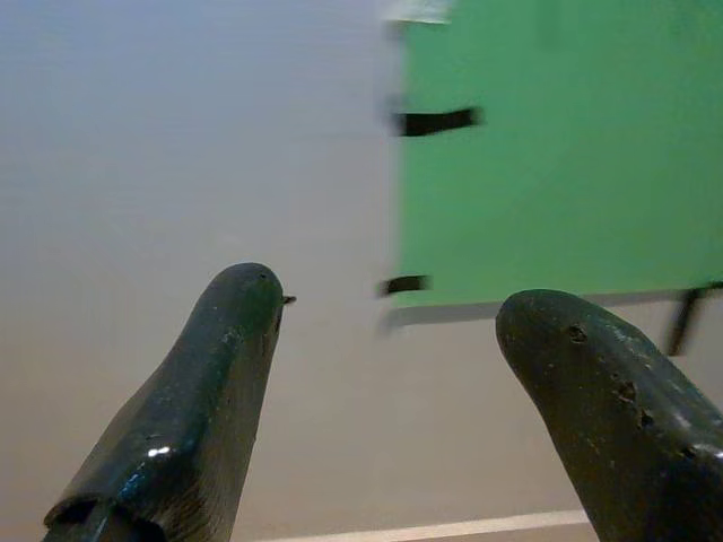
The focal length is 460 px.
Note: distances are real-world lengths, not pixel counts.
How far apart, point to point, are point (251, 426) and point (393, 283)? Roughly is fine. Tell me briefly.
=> The Euclidean distance from point (251, 426) to point (393, 283) measures 14 inches.
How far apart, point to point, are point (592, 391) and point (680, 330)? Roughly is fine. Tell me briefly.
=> The Euclidean distance from point (592, 391) to point (680, 330) measures 21 inches.
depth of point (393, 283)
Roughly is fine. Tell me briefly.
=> The distance between the lens and point (393, 283) is 17 inches.
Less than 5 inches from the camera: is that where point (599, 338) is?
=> Yes.
